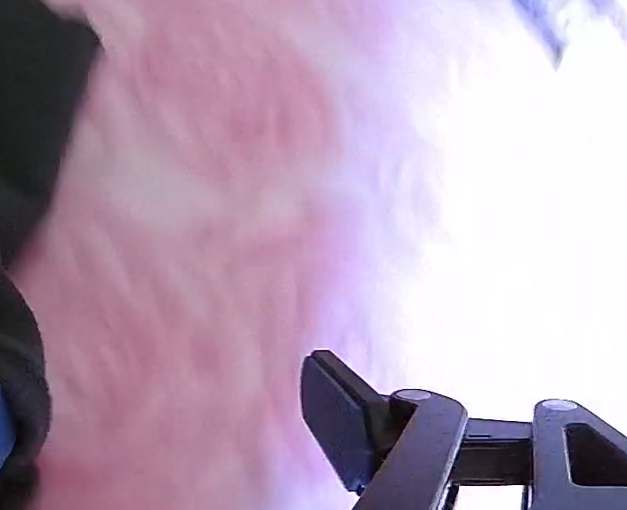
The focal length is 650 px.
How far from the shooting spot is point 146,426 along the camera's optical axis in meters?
0.177

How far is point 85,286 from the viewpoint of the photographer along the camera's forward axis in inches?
7.59

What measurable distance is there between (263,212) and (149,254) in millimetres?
55

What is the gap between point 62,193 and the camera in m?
0.207

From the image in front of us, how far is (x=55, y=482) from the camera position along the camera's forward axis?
0.154 meters

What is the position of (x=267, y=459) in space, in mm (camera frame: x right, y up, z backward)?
(-12, -60, -190)

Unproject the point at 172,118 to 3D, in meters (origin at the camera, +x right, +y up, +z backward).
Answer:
(-0.056, 0.054, -0.259)

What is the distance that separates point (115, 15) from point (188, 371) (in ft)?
0.578

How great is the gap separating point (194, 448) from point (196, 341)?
0.035 m

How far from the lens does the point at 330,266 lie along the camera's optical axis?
0.831 feet

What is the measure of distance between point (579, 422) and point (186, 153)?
7.61 inches

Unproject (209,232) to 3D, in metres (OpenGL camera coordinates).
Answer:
(-0.036, 0.008, -0.232)

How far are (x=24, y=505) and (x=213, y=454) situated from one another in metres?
0.056

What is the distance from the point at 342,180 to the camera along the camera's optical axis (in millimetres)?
290

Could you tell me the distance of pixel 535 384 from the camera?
27.7 cm

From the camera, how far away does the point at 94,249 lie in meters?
0.202

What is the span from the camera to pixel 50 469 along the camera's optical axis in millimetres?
156
